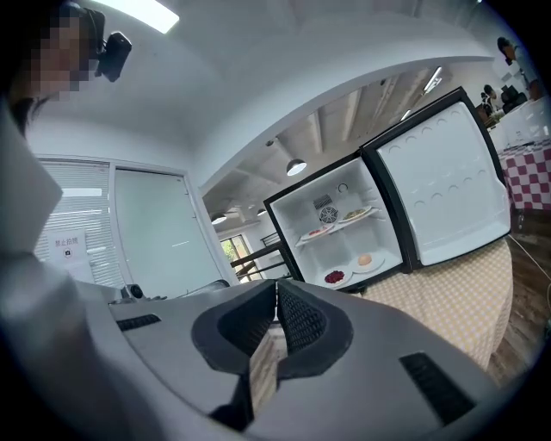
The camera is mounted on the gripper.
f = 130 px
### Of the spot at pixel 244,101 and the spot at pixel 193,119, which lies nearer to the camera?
The spot at pixel 244,101.

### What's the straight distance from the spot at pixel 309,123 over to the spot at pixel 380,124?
3.01 m.

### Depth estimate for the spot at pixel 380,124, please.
3.56 m.

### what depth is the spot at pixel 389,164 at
0.29 m.

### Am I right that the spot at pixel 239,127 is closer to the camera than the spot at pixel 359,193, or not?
Nope.

